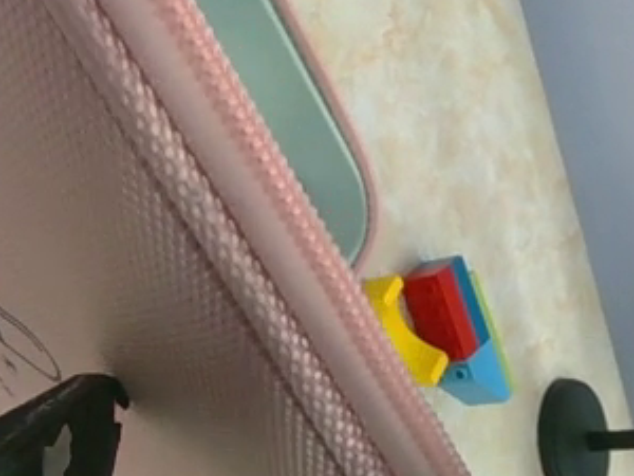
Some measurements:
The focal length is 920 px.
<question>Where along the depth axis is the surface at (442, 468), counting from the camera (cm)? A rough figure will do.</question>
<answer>The distance between the lens and the surface at (442, 468) is 12 centimeters.</answer>
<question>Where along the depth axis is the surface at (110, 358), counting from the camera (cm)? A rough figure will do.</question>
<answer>The distance between the lens and the surface at (110, 358) is 16 centimeters.</answer>
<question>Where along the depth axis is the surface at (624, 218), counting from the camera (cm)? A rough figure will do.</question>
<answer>The distance between the lens and the surface at (624, 218) is 91 centimeters.</answer>
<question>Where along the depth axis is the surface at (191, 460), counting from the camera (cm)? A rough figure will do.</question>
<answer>The distance between the lens and the surface at (191, 460) is 16 centimeters.</answer>
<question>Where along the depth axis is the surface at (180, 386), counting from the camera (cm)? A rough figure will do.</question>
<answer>The distance between the lens and the surface at (180, 386) is 15 centimeters.</answer>
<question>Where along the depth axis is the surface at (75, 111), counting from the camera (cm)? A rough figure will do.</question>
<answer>The distance between the lens and the surface at (75, 111) is 12 centimeters.</answer>
